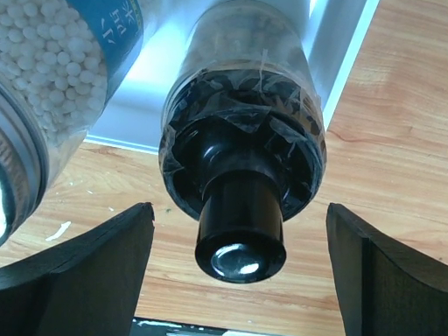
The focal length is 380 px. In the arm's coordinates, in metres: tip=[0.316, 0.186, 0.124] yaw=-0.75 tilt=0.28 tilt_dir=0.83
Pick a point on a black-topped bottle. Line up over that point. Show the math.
Black-topped bottle: at (241, 129)
Where the gripper would land: (245, 101)
Offset right in the picture ≈ 0.002 m
Offset up in the picture ≈ 0.044 m, ignoring height (the point only appears below the landing spot because of the viewpoint)
Picture right, in the arm's axes = (cos(yaw), sin(yaw)) = (cos(-0.75), sin(-0.75)) = (0.732, -0.682)
Picture up, in the arm's axes = (-sin(yaw), cos(yaw)) = (0.682, 0.732)
Move = offset right × picture right + offset up × picture up = 0.002 × (0.732, -0.682) + 0.044 × (0.682, 0.732) = (0.031, 0.031) m
Goal = tip + move = (0.316, 0.186) + (0.031, 0.031) = (0.347, 0.217) m
Distance to move = √(0.031² + 0.031²) = 0.044 m
Lined up before the move (within 0.02 m)? 0.044 ≥ 0.02, so no
